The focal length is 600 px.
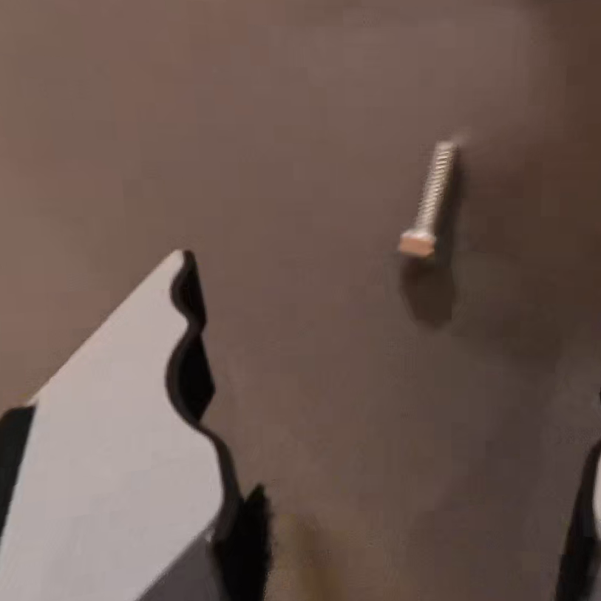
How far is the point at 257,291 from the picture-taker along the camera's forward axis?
0.718ft

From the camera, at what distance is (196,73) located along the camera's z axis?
0.22 meters

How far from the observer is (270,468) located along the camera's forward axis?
0.08 metres

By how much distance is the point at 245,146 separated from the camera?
216mm

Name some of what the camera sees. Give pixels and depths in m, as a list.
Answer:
- grey-brown counter (82, 60): 0.239 m
- small silver hex-head bolt (428, 195): 0.184 m

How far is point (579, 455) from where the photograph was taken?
0.07m

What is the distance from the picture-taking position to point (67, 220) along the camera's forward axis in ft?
0.81
